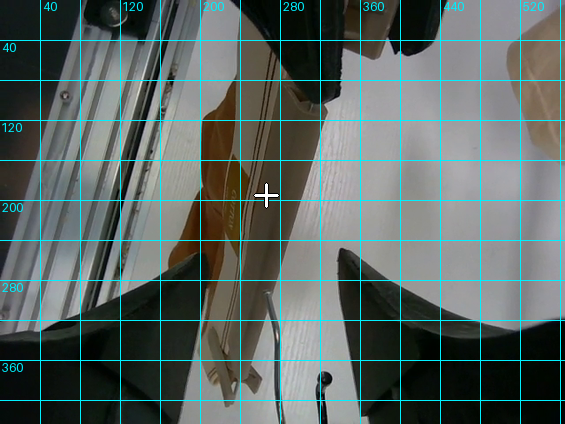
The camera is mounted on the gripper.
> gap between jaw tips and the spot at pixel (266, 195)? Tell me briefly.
Approximately 0.03 meters.
